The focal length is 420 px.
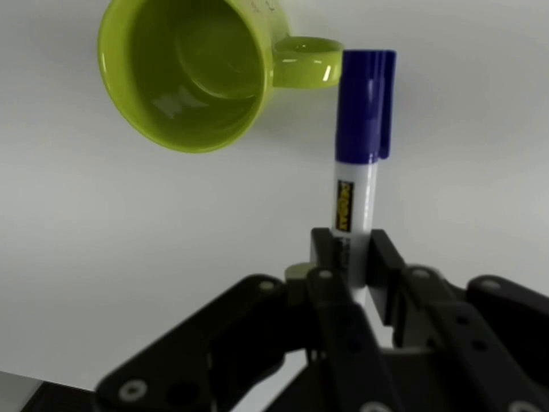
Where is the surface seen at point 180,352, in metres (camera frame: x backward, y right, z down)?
(-0.093, -0.021, 0.033)

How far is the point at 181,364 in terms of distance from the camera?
9.0 centimetres

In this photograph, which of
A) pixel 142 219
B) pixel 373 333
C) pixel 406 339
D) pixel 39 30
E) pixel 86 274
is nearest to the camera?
pixel 373 333

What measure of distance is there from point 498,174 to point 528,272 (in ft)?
0.30

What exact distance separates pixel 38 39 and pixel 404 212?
0.30m

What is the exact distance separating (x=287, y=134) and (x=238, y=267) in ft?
0.44

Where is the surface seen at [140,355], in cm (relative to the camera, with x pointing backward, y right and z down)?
(-9.3, -3.0, 3.3)

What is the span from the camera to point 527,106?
27.1cm

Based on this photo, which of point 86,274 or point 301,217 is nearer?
point 301,217

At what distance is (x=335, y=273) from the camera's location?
0.13 meters

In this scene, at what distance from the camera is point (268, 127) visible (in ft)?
1.01

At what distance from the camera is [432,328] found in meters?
0.10

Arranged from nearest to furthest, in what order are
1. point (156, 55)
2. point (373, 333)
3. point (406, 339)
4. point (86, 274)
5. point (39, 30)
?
point (373, 333), point (406, 339), point (156, 55), point (39, 30), point (86, 274)

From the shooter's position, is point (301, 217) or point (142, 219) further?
point (142, 219)

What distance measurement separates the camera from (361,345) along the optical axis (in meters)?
0.09

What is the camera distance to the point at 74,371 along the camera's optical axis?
50.0 centimetres

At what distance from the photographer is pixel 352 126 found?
0.14 meters

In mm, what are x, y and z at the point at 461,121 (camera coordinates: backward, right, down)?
(-283, 126, -57)

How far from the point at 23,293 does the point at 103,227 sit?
14.9 cm

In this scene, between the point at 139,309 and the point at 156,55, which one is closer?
the point at 156,55

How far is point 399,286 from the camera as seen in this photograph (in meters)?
0.13

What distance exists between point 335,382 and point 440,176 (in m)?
0.26

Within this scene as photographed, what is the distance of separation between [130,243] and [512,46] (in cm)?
33.5
